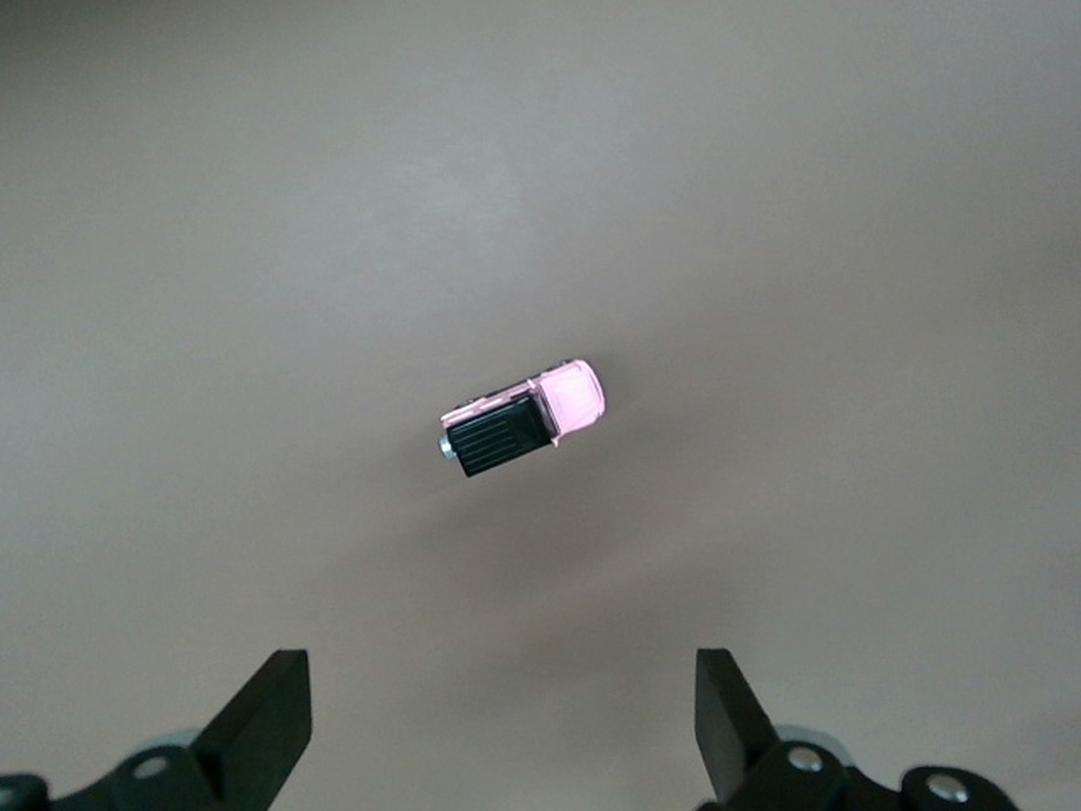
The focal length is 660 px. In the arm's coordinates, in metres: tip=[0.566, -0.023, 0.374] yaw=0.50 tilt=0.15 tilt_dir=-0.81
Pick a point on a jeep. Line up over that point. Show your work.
Jeep: at (519, 424)
Where the gripper would land: (514, 384)
Offset right in the picture ≈ 0.004 m
Offset up in the picture ≈ -0.025 m
Picture right, in the arm's axes = (cos(yaw), sin(yaw)) = (cos(0.50), sin(0.50)) = (0.878, 0.479)
Picture up, in the arm's axes = (-sin(yaw), cos(yaw)) = (-0.479, 0.878)
Move = offset right × picture right + offset up × picture up = 0.004 × (0.878, 0.479) + (-0.025) × (-0.479, 0.878) = (0.015, -0.020) m
Goal = tip + move = (0.566, -0.023) + (0.015, -0.020) = (0.581, -0.043) m
Distance to move = √(0.015² + (-0.020)²) = 0.025 m
Already lined up (within 0.02 m)? 0.025 ≥ 0.02, so no
